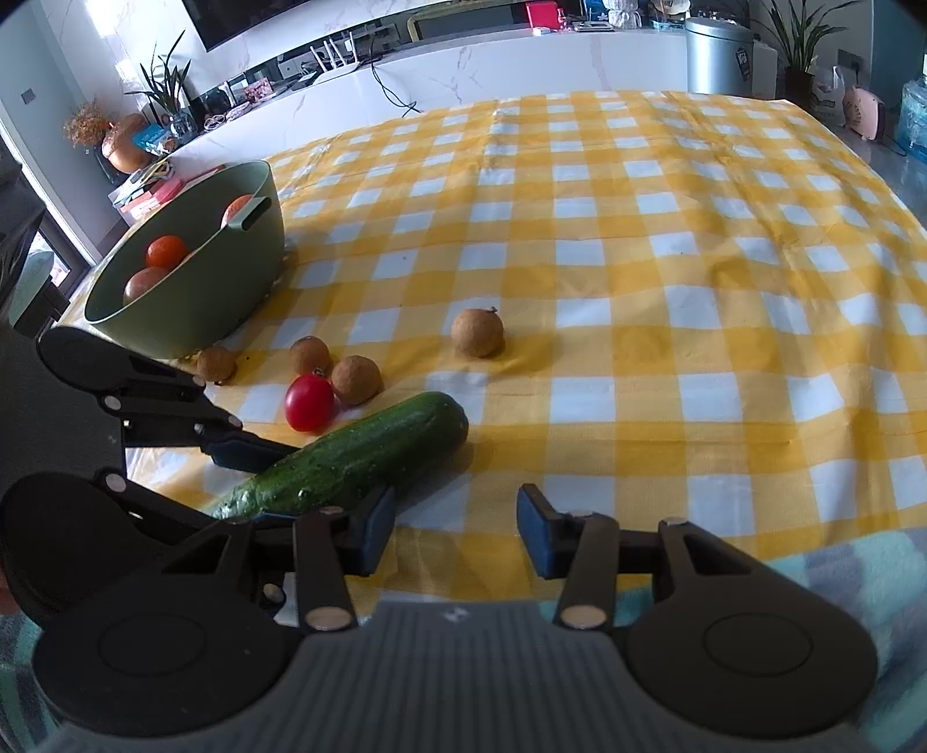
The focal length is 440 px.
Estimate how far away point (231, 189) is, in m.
0.340
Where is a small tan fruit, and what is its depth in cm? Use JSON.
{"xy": [310, 354], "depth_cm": 23.6}
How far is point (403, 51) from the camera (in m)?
1.392
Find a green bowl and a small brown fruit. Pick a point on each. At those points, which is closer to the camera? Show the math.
Green bowl: pixel (230, 270), depth ≈ 25.6 cm
Small brown fruit: pixel (355, 375), depth ≈ 21.6 cm
Compare the depths: 21.6 < 25.6
Closer to the camera: small brown fruit
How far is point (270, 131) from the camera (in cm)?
156.1
